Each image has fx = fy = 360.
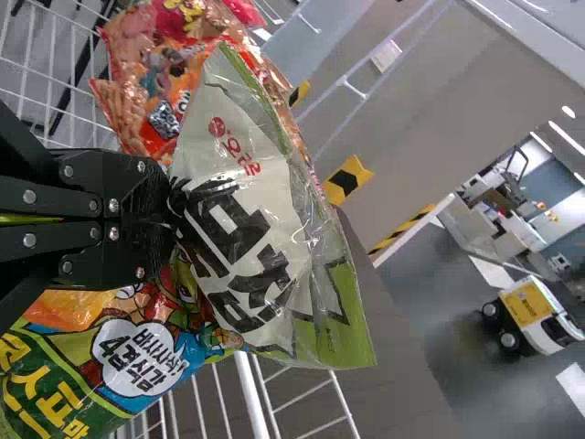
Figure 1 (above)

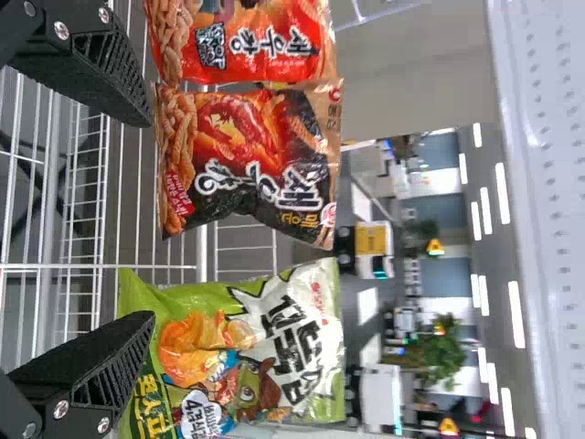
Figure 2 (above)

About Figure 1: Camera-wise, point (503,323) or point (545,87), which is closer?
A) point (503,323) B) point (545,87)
B) point (545,87)

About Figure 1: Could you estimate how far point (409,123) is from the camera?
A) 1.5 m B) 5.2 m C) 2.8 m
A) 1.5 m

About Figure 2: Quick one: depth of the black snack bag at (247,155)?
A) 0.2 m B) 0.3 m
B) 0.3 m

